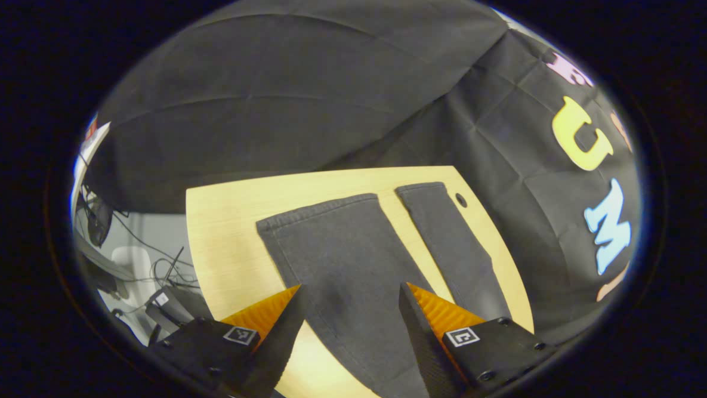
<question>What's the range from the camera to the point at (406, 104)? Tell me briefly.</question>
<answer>Depth: 97.3 cm.</answer>
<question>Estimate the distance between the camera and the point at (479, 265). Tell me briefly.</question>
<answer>40.2 cm.</answer>
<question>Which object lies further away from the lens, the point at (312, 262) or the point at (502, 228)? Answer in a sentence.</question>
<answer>I think the point at (502, 228).</answer>
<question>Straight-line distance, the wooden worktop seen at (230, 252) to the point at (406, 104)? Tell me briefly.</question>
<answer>About 115.9 cm, straight-line.</answer>
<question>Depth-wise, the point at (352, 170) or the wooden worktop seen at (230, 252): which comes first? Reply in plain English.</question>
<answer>The wooden worktop seen at (230, 252), by the look of it.</answer>
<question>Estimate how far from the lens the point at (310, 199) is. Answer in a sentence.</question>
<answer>I'd estimate 33.2 cm.</answer>
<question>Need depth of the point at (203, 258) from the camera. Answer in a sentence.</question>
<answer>I'd say 18.9 cm.</answer>
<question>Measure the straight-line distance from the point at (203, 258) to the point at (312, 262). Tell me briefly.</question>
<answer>Looks like 16.5 cm.</answer>
